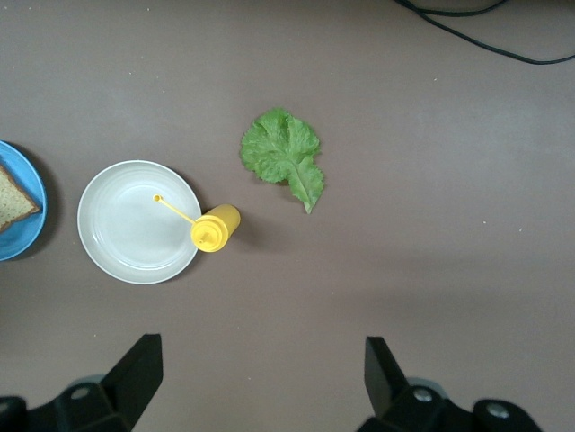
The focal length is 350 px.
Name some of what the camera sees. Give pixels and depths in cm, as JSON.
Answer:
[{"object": "yellow bottle", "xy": [216, 226], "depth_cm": 42.5}, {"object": "beige plate", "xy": [108, 253], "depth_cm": 56.8}, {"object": "lettuce leaf", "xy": [283, 156], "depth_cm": 54.9}]

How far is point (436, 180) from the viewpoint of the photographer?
575mm

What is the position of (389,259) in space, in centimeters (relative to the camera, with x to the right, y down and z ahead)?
(17.0, 7.2, 59.1)

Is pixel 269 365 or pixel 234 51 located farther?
pixel 269 365

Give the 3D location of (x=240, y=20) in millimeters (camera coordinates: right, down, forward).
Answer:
(-76, -305, 535)

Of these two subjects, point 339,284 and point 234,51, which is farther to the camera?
point 339,284

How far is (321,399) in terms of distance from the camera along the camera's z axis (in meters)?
0.623

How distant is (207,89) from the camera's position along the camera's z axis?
21.58 inches

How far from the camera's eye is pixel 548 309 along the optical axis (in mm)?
608

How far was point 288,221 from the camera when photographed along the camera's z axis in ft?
1.902

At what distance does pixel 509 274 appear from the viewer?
598mm

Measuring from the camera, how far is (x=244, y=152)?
21.82 inches

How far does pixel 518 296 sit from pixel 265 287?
0.444m

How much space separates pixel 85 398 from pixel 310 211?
1.593ft

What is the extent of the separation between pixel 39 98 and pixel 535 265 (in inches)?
34.08

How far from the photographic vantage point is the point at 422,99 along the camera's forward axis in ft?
1.826

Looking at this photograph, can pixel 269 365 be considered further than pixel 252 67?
Yes

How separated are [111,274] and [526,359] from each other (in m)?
0.736
